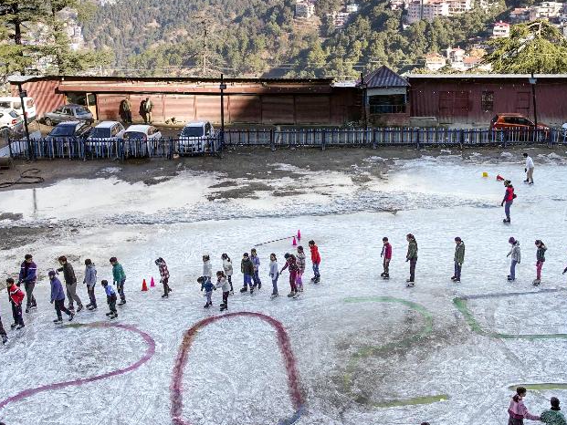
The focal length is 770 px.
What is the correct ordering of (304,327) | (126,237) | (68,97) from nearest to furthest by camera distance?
(304,327)
(126,237)
(68,97)

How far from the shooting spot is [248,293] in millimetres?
21714

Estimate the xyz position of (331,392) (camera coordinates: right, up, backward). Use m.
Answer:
(1.03, -3.85, -16.28)

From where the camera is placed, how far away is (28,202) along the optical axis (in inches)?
1210

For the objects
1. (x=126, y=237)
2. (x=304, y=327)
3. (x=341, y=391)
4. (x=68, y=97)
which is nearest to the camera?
(x=341, y=391)

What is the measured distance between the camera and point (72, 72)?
2314 inches

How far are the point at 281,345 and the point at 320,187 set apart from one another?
1408cm

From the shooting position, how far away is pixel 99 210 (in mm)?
29515

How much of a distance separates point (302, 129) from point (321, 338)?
21935 millimetres

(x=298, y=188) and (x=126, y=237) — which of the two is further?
(x=298, y=188)

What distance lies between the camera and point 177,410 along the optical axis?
16.0 meters

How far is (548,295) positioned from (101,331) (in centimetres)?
1186

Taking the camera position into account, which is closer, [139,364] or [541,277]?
[139,364]

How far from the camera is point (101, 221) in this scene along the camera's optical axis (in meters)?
28.2

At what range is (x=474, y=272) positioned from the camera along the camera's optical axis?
22377 mm

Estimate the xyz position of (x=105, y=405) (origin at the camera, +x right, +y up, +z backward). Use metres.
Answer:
(-3.70, -4.04, -16.27)

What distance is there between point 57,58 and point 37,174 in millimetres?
25750

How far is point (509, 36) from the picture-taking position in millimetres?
59028

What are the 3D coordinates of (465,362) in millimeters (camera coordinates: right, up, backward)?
(4153, -3433, -17248)

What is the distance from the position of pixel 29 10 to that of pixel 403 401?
46661mm

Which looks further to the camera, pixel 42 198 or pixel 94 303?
pixel 42 198

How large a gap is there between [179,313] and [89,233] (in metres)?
7.72

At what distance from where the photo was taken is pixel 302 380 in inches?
664
